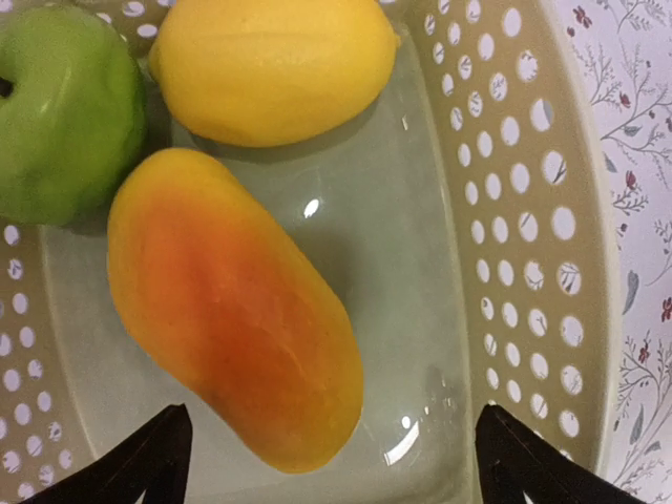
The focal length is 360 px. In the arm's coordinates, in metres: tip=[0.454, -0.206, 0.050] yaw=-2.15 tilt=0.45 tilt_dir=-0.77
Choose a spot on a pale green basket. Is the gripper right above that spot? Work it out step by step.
Pale green basket: pixel (525, 209)
Where the gripper would land: (333, 428)
Error right in the image ~ 0.058 m
Error up in the image ~ 0.063 m
Image right, in the arm's axes = (cos(yaw), sin(yaw)) = (cos(-2.15), sin(-2.15)) = (-0.547, -0.837)
Image up, in the arm's axes = (-sin(yaw), cos(yaw)) = (0.837, -0.547)
Move = error right * image right + error up * image up = 0.058 * (-0.547, -0.837) + 0.063 * (0.837, -0.547) = (0.021, -0.083) m
Target = tip + move = (0.454, -0.206) + (0.021, -0.083) = (0.475, -0.289) m
Distance to move = sqrt(0.021**2 + (-0.083)**2) = 0.086 m
Lined up (within 0.02 m)? 0.086 >= 0.02, so no
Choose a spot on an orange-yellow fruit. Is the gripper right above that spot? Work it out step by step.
Orange-yellow fruit: pixel (236, 310)
Where the gripper would land: (333, 428)
Error right in the image ~ -0.024 m
Error up in the image ~ 0.037 m
Image right, in the arm's axes = (cos(yaw), sin(yaw)) = (cos(-2.15), sin(-2.15)) = (-0.547, -0.837)
Image up, in the arm's axes = (-sin(yaw), cos(yaw)) = (0.837, -0.547)
Move = error right * image right + error up * image up = -0.024 * (-0.547, -0.837) + 0.037 * (0.837, -0.547) = (0.044, 0.000) m
Target = tip + move = (0.454, -0.206) + (0.044, 0.000) = (0.498, -0.206) m
Distance to move = sqrt(0.044**2 + 0.000**2) = 0.044 m
Lined up (within 0.02 m)? 0.044 >= 0.02, so no
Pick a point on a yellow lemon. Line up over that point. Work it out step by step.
Yellow lemon: pixel (273, 65)
Where the gripper would land: (333, 428)
Error right in the image ~ -0.017 m
Error up in the image ~ 0.103 m
Image right, in the arm's axes = (cos(yaw), sin(yaw)) = (cos(-2.15), sin(-2.15)) = (-0.547, -0.837)
Image up, in the arm's axes = (-sin(yaw), cos(yaw)) = (0.837, -0.547)
Move = error right * image right + error up * image up = -0.017 * (-0.547, -0.837) + 0.103 * (0.837, -0.547) = (0.096, -0.042) m
Target = tip + move = (0.454, -0.206) + (0.096, -0.042) = (0.550, -0.248) m
Distance to move = sqrt(0.096**2 + (-0.042)**2) = 0.105 m
Lined up before the move (within 0.02 m)? 0.105 >= 0.02, so no
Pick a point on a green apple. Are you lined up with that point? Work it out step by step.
Green apple: pixel (64, 109)
Where the gripper would land: (333, 428)
Error right in the image ~ -0.078 m
Error up in the image ~ 0.091 m
Image right, in the arm's axes = (cos(yaw), sin(yaw)) = (cos(-2.15), sin(-2.15)) = (-0.547, -0.837)
Image up, in the arm's axes = (-sin(yaw), cos(yaw)) = (0.837, -0.547)
Move = error right * image right + error up * image up = -0.078 * (-0.547, -0.837) + 0.091 * (0.837, -0.547) = (0.119, 0.016) m
Target = tip + move = (0.454, -0.206) + (0.119, 0.016) = (0.573, -0.190) m
Distance to move = sqrt(0.119**2 + 0.016**2) = 0.120 m
Lined up (within 0.02 m)? 0.120 >= 0.02, so no
